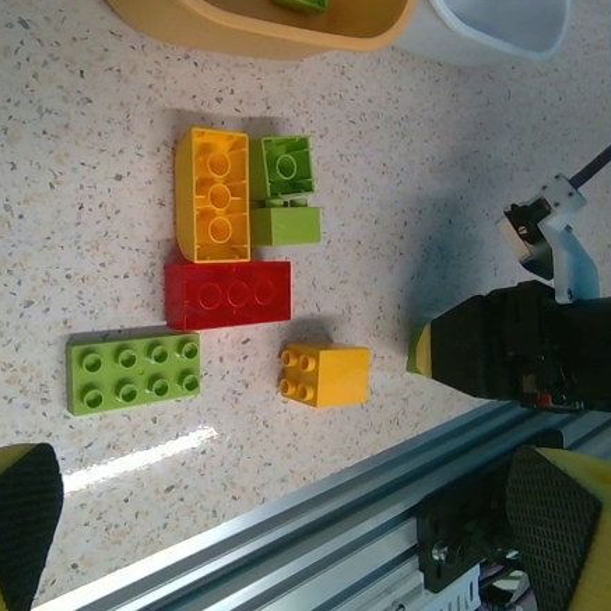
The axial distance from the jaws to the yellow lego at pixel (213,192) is 0.192 meters.
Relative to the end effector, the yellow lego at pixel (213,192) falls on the left.
